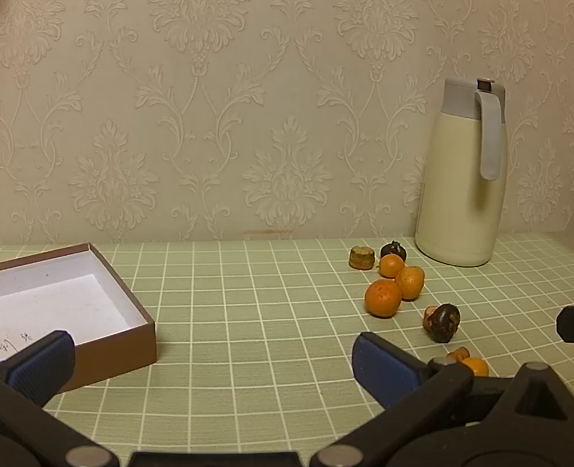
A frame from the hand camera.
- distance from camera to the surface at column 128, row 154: 0.582 m
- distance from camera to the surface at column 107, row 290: 0.461 m
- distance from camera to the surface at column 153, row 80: 0.552 m
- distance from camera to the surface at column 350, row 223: 0.691 m
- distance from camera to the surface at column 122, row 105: 0.555 m
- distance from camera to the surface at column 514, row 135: 0.697 m
